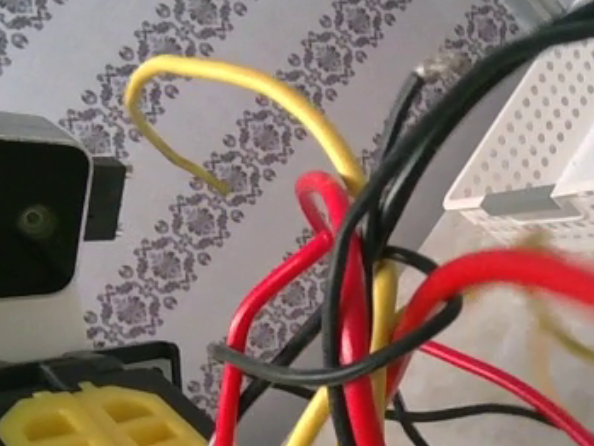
farther target (the surface at (256, 55), the surface at (58, 266)) = surface at (256, 55)
the surface at (363, 368) camera range (cm) = 7.1
farther item, the surface at (62, 188) vs the surface at (159, 186) = surface at (159, 186)
distance camera to the surface at (412, 417) (cm) = 53.2
camera depth of the surface at (85, 400) (cm) = 15.9
